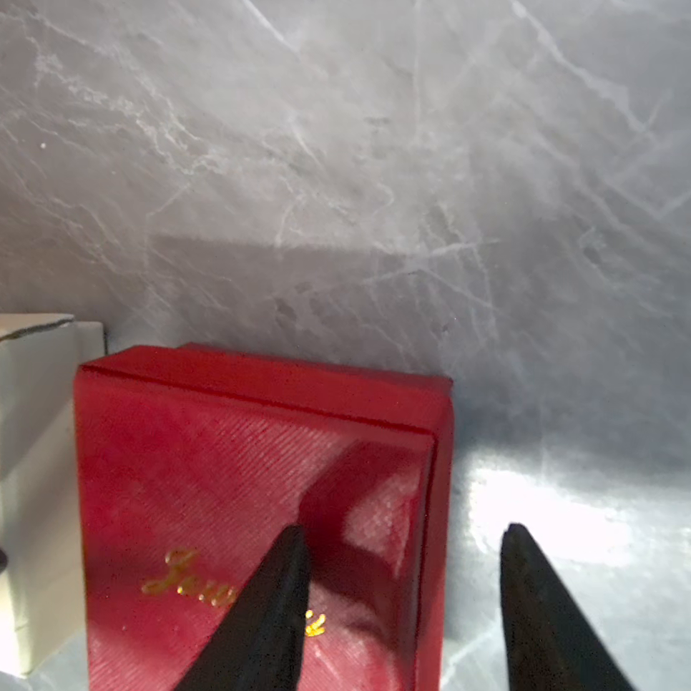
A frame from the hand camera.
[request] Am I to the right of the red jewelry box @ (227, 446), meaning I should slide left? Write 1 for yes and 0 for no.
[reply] 1
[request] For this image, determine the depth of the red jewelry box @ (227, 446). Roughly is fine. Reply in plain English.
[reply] About 4 in.
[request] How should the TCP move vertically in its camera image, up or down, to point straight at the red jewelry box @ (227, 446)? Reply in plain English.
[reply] Go up.
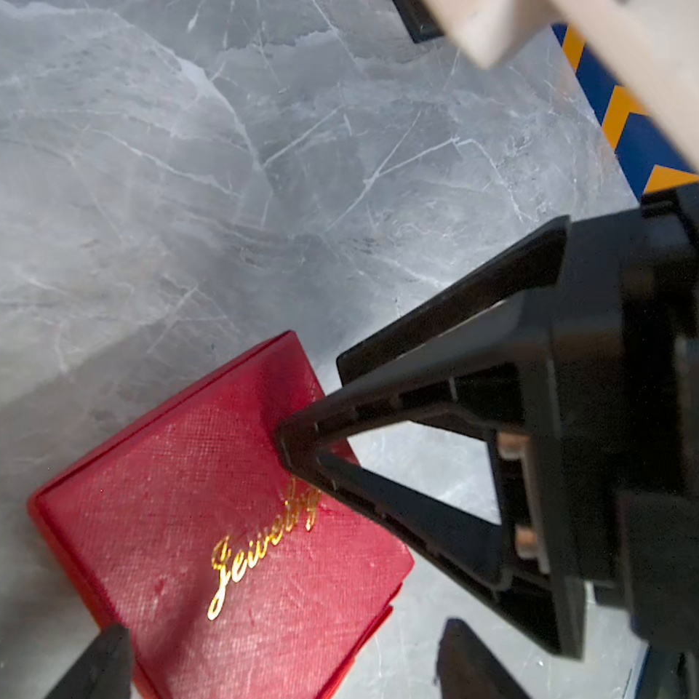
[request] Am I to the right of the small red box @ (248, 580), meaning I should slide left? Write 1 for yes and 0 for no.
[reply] 1
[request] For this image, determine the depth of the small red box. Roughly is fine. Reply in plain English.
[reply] About 5 in.
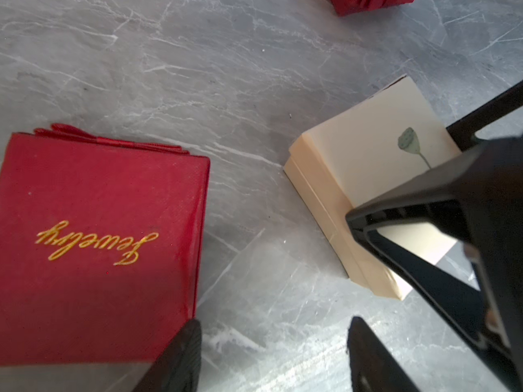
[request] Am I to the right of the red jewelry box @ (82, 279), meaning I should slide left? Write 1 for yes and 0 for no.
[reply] 1
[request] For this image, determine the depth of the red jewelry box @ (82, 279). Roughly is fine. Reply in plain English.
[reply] About 4 in.
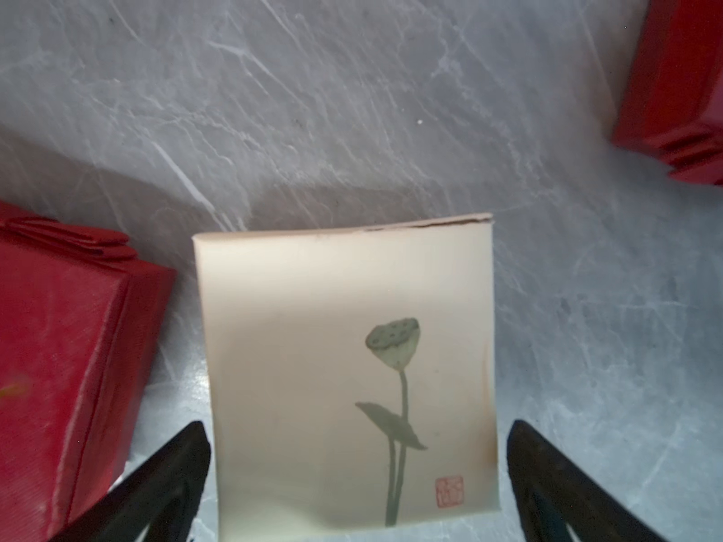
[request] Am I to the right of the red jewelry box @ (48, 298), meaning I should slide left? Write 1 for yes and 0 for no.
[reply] 1
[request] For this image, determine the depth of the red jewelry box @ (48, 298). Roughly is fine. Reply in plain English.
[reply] About 3 in.
